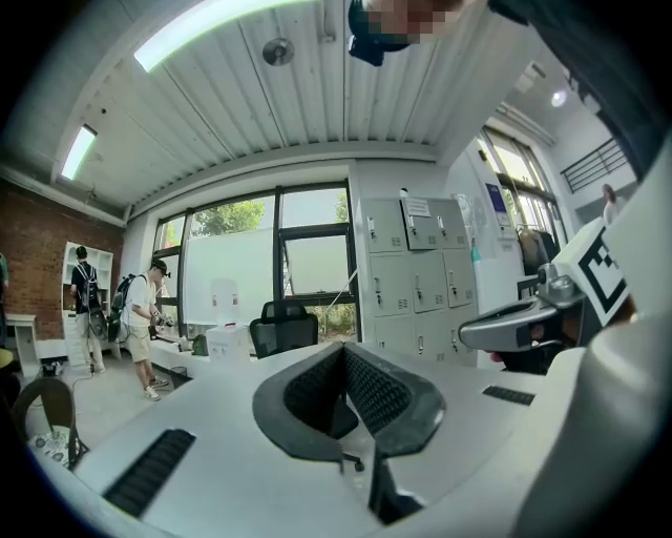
Which is nearer to the camera, would you say: the chair seen at x=281, y=325 or the spot at x=236, y=251?
chair seen at x=281, y=325
The spot at x=252, y=198: less than 3 ft from camera?
nope
